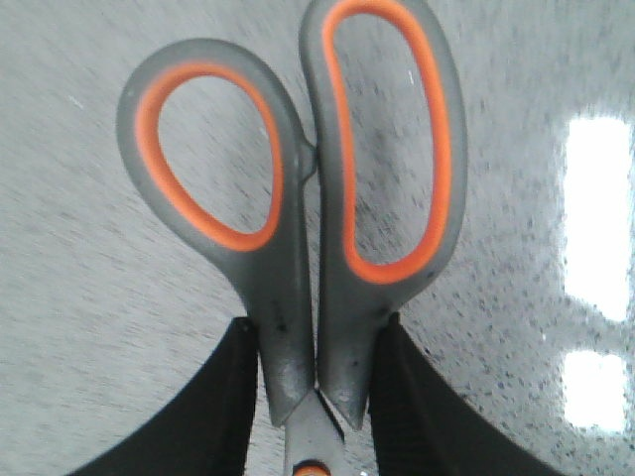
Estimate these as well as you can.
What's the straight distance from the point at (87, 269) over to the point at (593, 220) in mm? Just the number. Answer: 267
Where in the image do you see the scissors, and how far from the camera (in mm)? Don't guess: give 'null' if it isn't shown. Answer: (297, 178), 104 mm
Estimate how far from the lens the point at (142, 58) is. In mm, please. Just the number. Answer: 273
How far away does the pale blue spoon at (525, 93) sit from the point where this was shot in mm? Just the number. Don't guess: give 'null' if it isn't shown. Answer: null
